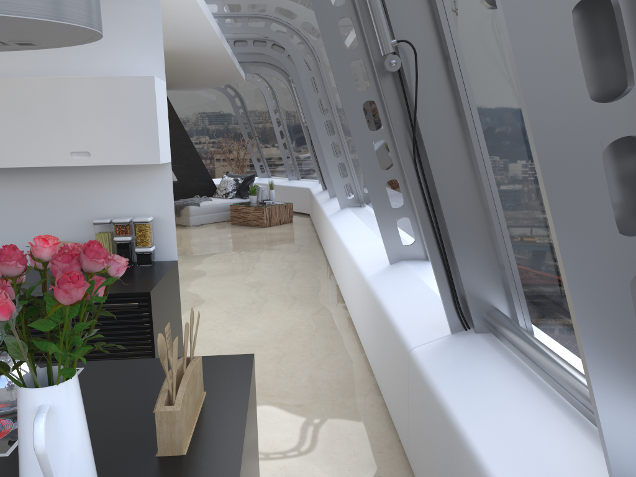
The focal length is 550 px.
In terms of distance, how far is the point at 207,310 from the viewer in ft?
18.0

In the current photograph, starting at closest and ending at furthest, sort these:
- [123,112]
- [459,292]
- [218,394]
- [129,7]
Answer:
1. [218,394]
2. [459,292]
3. [123,112]
4. [129,7]

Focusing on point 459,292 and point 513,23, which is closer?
point 513,23

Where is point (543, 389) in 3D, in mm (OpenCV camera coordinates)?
(813, 546, 1989)

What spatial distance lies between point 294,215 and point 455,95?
33.4 feet

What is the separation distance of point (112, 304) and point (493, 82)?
2186mm

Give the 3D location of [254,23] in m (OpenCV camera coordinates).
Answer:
(-0.87, -2.95, 7.55)

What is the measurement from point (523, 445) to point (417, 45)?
1.60 meters

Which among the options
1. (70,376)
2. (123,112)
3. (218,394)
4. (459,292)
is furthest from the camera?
(123,112)

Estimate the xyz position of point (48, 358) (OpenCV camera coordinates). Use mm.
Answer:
(-581, 259, 1188)

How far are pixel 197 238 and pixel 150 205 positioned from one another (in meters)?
6.12

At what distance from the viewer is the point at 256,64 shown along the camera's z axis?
10.1 metres

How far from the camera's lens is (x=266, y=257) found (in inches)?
313

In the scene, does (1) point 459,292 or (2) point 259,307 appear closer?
(1) point 459,292

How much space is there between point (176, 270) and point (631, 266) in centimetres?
299

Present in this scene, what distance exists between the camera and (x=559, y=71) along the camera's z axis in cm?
113

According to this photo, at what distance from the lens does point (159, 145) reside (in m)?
3.29

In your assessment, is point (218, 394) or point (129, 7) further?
point (129, 7)

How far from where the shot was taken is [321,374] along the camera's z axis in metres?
3.91

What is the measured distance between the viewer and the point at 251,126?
14073mm

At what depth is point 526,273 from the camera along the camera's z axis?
230cm

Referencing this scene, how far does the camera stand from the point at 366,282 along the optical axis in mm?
3992

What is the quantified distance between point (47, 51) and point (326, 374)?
9.24ft
